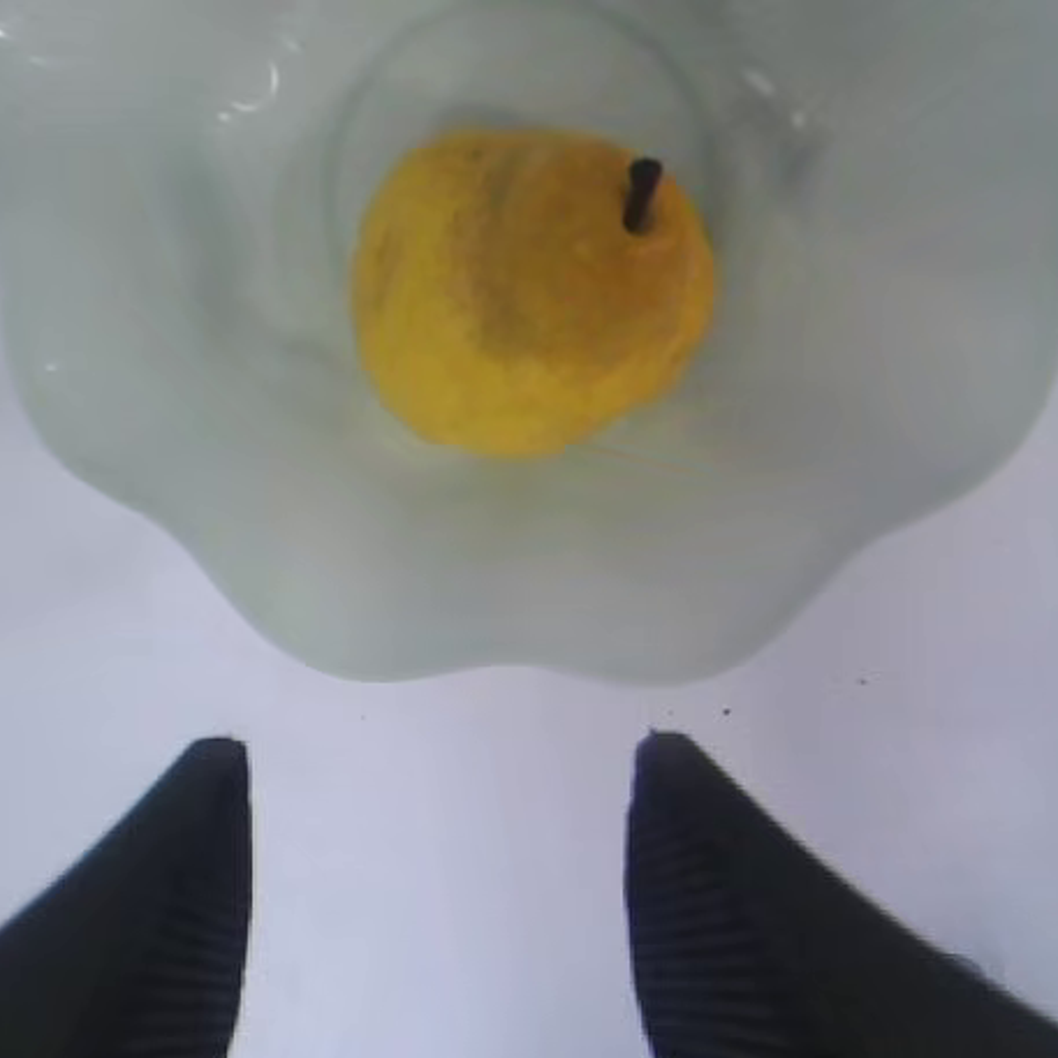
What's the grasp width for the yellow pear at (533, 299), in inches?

2.9 in

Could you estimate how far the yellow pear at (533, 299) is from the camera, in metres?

0.194 m

